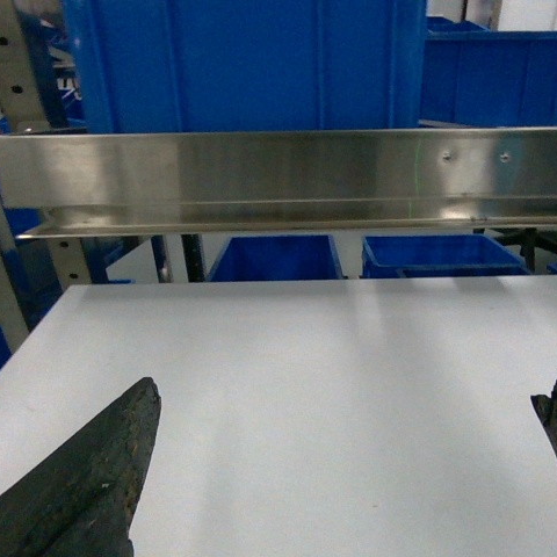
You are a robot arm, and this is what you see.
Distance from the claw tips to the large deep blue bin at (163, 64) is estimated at 16.7 inches.
